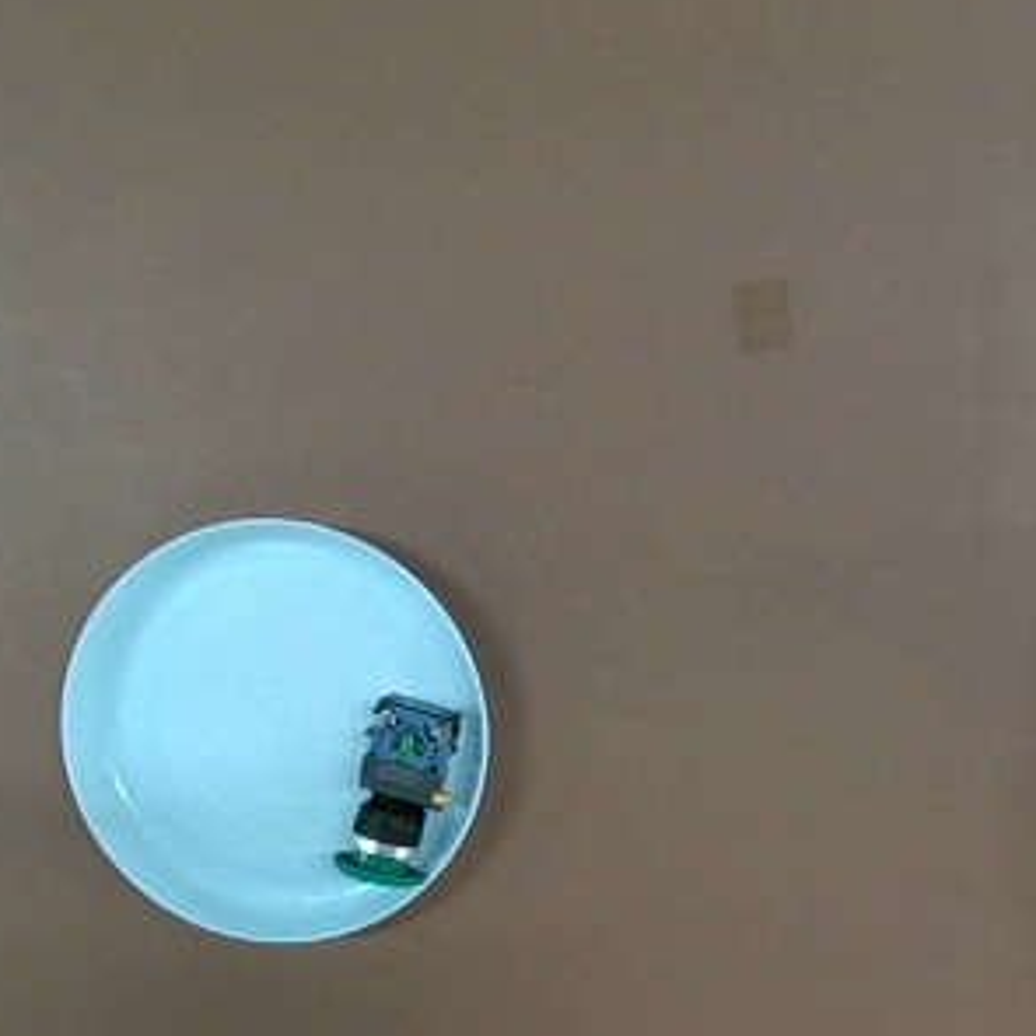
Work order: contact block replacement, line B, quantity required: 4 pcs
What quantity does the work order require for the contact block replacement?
4 pcs
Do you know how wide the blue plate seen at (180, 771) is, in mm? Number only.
185
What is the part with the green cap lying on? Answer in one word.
Plate
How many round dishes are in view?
Just one.
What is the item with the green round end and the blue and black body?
It looks like an electrical push-button switch.
